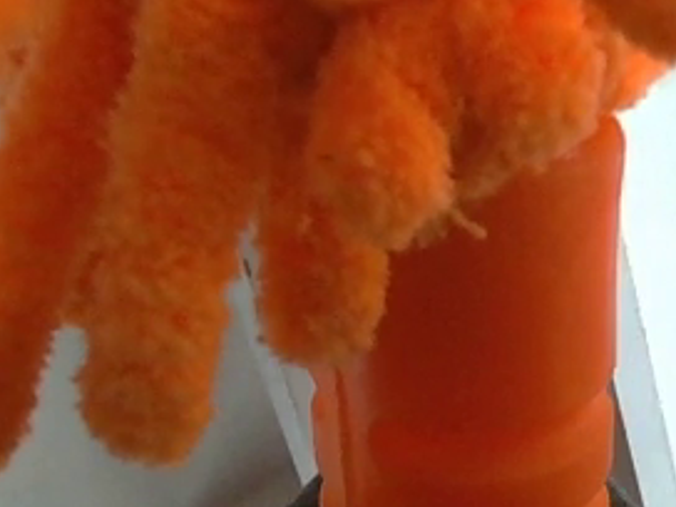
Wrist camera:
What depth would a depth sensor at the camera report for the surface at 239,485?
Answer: 444 mm
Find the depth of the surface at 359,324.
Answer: 56 mm
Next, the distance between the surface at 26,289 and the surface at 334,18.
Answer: 23 mm
